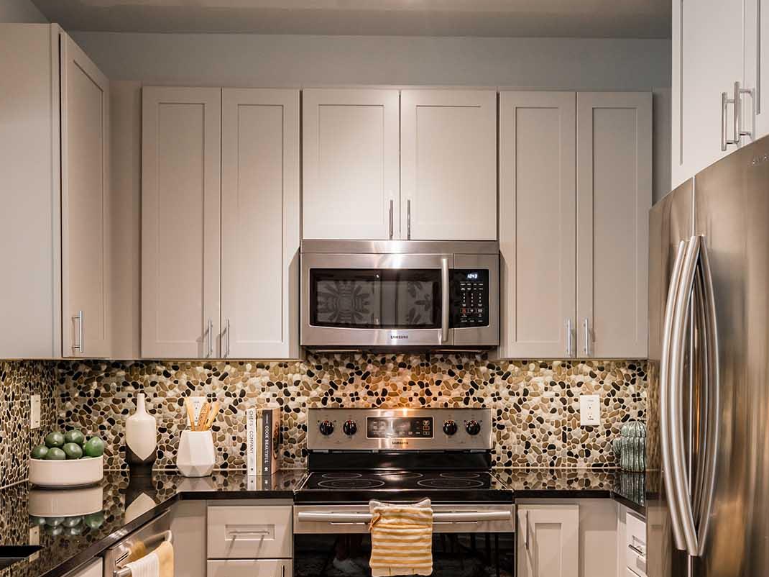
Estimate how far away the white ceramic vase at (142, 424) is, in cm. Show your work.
Opposite edges: (141, 393), (141, 463)
Physical size ≈ 28.0 cm
Apparent size = 463 - 393 = 70 px
Focal length ≈ 900 px
Distance from the camera = focal length · physical size / apparent size = 900 · 28.0 / 70 = 360.0 cm
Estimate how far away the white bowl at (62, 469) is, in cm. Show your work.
Opposite edges: (28, 473), (103, 471)
Physical size ≈ 24.6 cm
Apparent size = √((103 - 28)² + (473 - 471)²) = 75 px
Distance from the camera = focal length · physical size / apparent size = 900 · 24.6 / 75 = 295.2 cm
